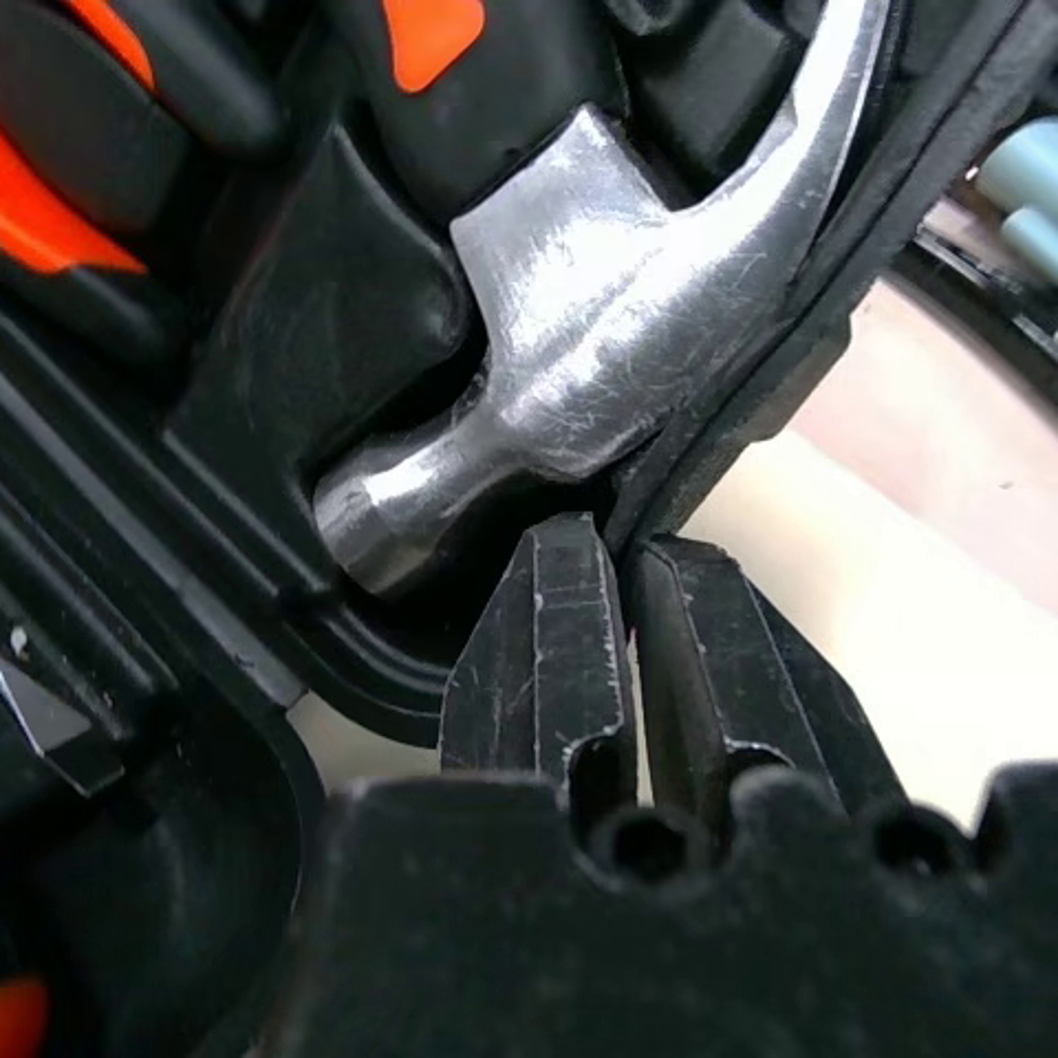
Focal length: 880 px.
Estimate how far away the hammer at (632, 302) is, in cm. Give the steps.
Physical size ≈ 3.4 cm
Edge pixels: (516, 173), (700, 378)
Size in pixels = √((700 − 516)² + (378 − 173)²) = 275 px
Distance from the camera = focal length × physical size ÷ size in pixels = 880 × 3.4 ÷ 275 = 10.9 cm
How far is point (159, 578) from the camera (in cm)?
12.7
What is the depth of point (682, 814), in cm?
6.5
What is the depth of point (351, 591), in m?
0.130
